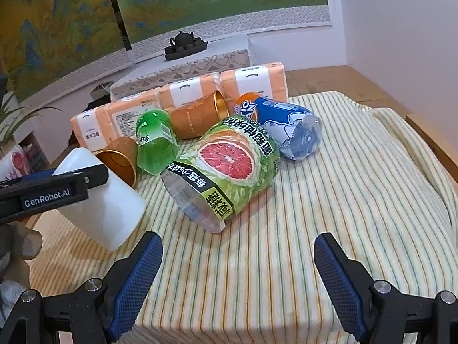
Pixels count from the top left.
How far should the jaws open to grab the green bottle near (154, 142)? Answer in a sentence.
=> Side to side, the width of the green bottle near (154, 142) is about 5.7 cm.
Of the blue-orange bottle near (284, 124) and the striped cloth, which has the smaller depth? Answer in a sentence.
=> Measured from the camera, the closer of the blue-orange bottle near (284, 124) and the striped cloth is the striped cloth.
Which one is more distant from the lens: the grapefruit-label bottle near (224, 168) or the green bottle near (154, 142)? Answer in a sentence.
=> From the camera's viewpoint, the farther of the grapefruit-label bottle near (224, 168) and the green bottle near (154, 142) is the green bottle.
